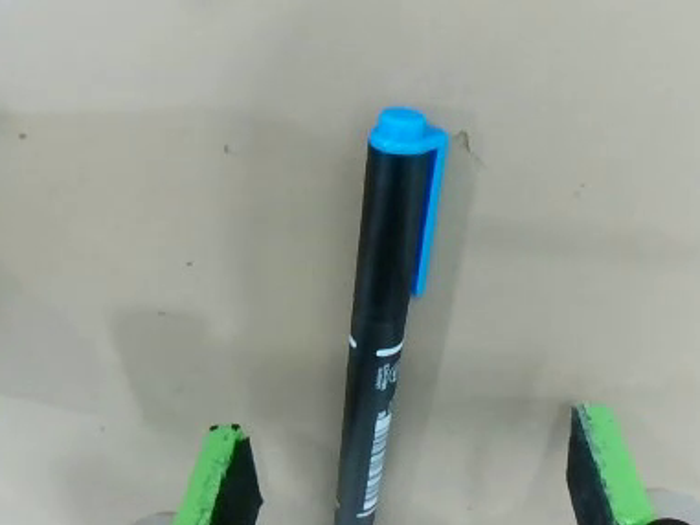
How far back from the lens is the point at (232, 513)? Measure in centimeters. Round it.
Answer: approx. 12 cm
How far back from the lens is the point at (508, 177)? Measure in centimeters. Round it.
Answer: approx. 12 cm
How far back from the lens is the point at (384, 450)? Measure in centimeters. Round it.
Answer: approx. 15 cm
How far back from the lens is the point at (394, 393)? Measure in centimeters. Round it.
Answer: approx. 14 cm
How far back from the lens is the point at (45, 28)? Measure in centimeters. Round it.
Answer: approx. 11 cm
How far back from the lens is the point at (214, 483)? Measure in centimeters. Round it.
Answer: approx. 12 cm
